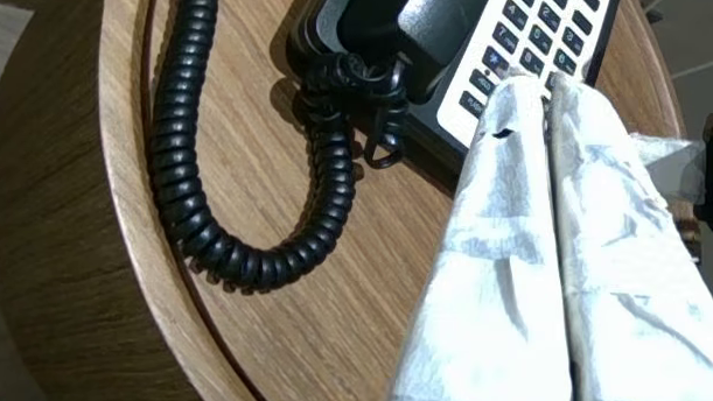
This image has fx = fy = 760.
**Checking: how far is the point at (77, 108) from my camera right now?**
29.3 centimeters

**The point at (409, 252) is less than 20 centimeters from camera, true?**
nope

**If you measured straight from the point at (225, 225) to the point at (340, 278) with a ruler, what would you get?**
5.7 centimeters

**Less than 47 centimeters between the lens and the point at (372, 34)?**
yep

